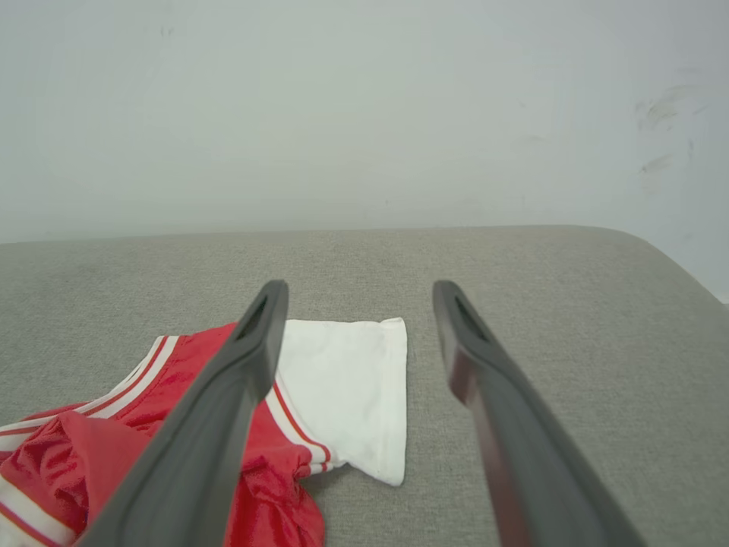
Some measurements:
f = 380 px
Depth to the spot at (708, 330), please. Roughly is fine. Answer in a sentence. -> Its depth is about 329 millimetres.
How far away does the spot at (231, 67) sit from the point where this was shot? Roughly is fine. Tell me briefly. -> Somewhere near 534 millimetres.
For this image, determine the depth of the spot at (10, 194). Roughly is fine. Tell me briefly. -> About 661 millimetres.
Tell me the distance between the camera and the spot at (387, 402). Roughly is fine. Answer in a sentence. -> It's roughly 268 millimetres from the lens.
what is distance between the spot at (268, 21) and the spot at (721, 33)
Roughly is fine. Tell me briefly. -> roughly 634 millimetres
